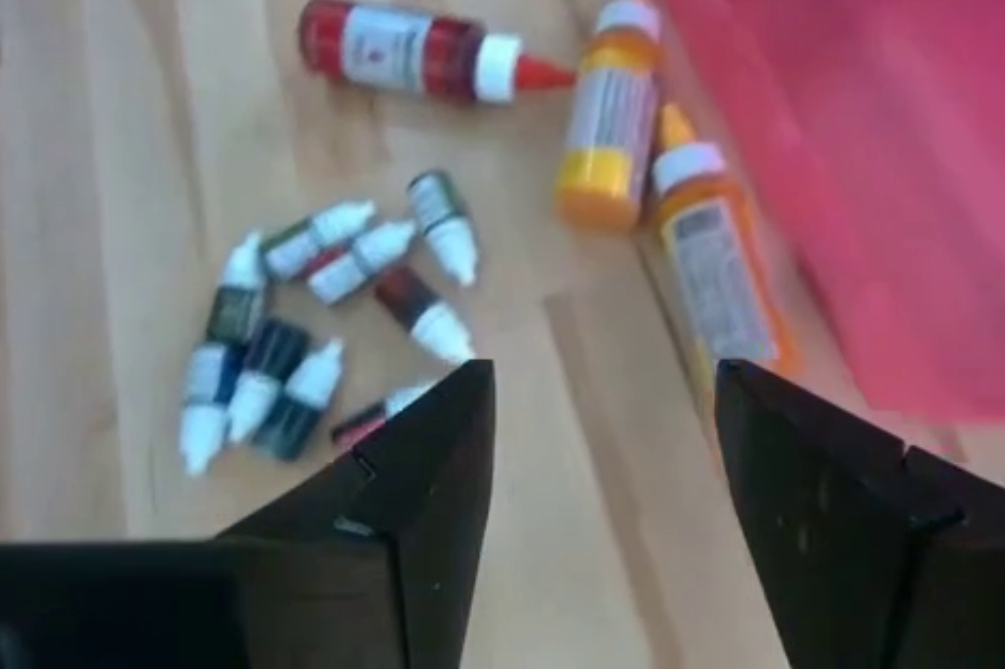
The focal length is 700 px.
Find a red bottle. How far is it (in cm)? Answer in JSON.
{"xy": [397, 48], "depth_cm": 29.3}
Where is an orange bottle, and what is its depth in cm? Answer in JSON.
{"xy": [702, 198], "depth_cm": 25.8}
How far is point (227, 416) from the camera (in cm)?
26.5
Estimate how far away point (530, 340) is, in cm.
27.8
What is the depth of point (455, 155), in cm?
30.8
